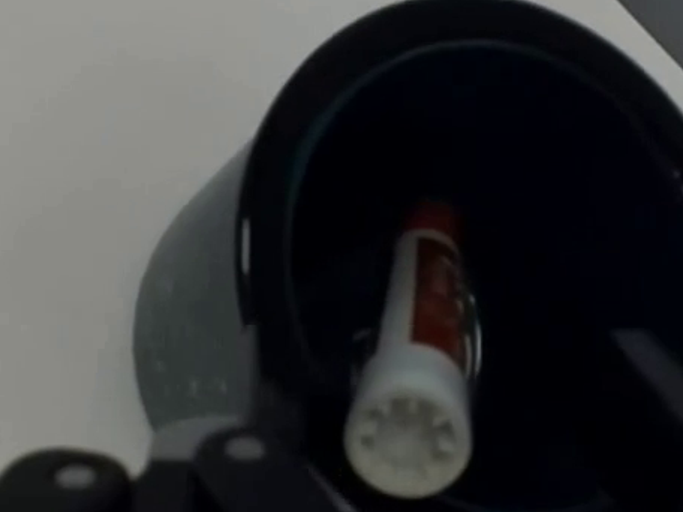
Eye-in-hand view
distance from camera to the spot at pixel column 80, row 165 - 260 mm
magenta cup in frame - false
marker pixel - column 423, row 316
